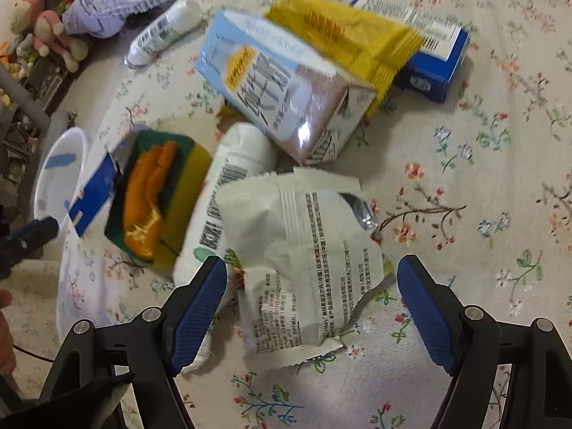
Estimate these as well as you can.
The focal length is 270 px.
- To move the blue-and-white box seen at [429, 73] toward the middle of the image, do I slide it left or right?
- Left.
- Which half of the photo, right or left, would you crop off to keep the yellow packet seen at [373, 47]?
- Left.
